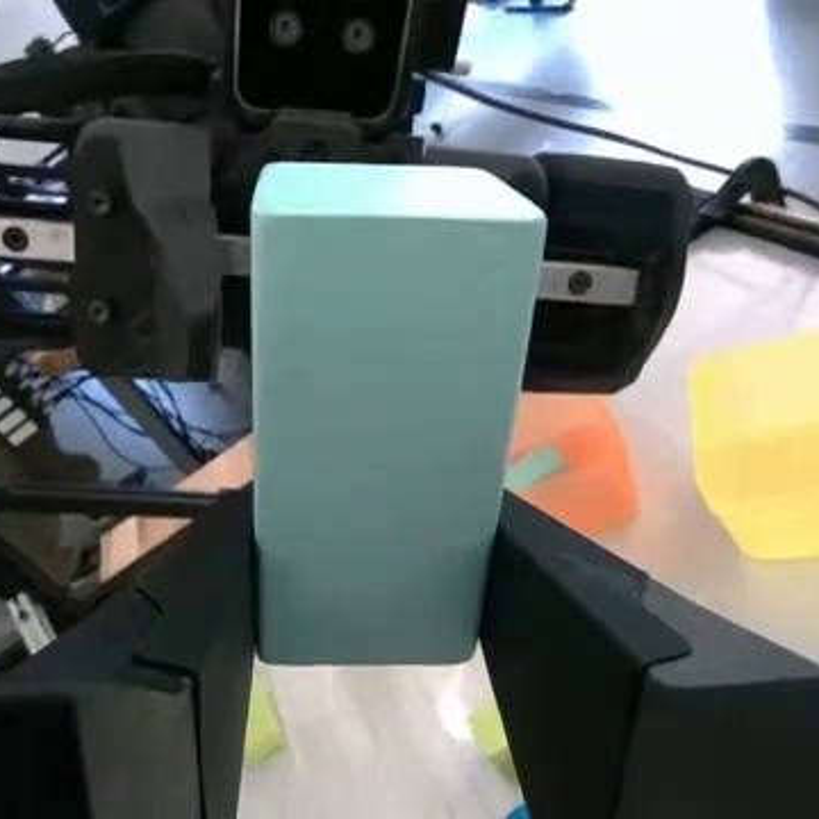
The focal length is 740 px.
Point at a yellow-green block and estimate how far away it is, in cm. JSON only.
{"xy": [271, 735], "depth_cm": 53.2}
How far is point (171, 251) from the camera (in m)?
0.148
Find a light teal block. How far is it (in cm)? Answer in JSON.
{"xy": [396, 249], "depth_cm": 8.1}
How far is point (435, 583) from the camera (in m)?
0.098
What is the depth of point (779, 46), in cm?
258.5
